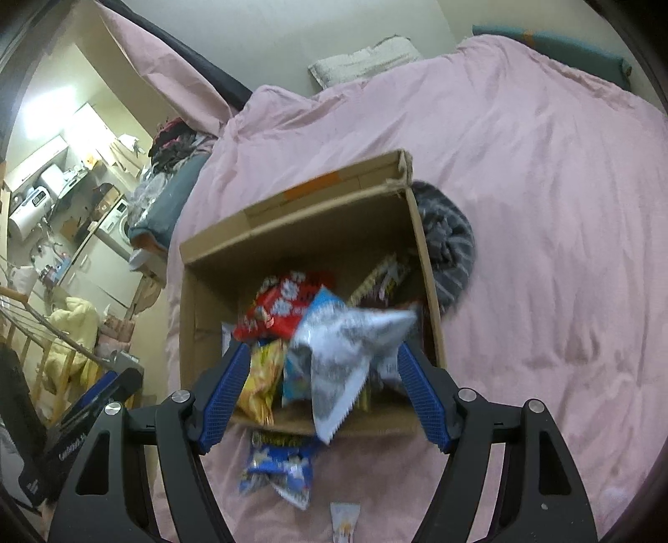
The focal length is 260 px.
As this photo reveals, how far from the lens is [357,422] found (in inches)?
7.12

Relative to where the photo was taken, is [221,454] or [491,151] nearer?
[221,454]

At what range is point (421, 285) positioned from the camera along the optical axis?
26.3 cm

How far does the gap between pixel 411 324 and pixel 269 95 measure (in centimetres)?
101.9

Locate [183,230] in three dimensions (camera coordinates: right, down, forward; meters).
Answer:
(-0.321, -0.108, 0.519)

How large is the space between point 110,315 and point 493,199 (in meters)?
2.582

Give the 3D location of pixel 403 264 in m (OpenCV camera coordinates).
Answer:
(0.082, -0.014, 0.258)

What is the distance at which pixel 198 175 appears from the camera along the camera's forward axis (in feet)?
2.098

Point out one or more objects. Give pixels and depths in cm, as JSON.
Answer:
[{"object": "silver-blue bag", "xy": [347, 350], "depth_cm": 17.5}, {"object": "blue bag", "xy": [280, 468], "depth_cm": 19.0}, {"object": "yellow bag", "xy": [260, 376], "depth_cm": 22.8}, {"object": "pillow", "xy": [363, 62], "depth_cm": 102.9}, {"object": "grey striped cloth", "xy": [451, 245], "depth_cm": 26.5}, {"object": "red bag", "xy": [284, 305], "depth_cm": 27.6}]

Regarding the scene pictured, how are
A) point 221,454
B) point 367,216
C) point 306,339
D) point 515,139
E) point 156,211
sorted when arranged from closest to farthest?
point 306,339
point 367,216
point 221,454
point 515,139
point 156,211

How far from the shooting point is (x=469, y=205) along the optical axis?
320 millimetres

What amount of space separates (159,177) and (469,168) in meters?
0.966

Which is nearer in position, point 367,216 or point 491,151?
point 367,216

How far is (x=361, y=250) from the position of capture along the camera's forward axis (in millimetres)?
298

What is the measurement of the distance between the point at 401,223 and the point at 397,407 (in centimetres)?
17.5

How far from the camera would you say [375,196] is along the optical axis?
20.1 centimetres

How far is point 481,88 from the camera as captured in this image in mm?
479

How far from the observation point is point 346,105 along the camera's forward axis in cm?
77.7
